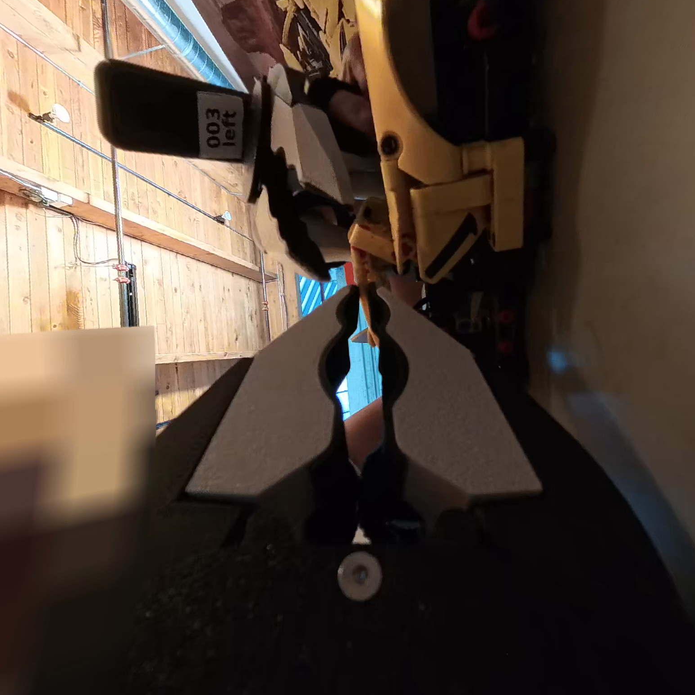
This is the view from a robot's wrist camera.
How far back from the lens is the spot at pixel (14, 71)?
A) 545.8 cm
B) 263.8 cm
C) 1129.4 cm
B)
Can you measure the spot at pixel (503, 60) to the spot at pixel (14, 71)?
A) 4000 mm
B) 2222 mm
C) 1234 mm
A)
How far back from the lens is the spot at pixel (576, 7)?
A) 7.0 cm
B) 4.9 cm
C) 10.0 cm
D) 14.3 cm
A)
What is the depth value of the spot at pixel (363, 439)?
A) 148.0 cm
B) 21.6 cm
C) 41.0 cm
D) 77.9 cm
C)
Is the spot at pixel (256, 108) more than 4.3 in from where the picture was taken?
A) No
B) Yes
B)
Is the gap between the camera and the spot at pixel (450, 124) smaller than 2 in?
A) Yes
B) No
B)
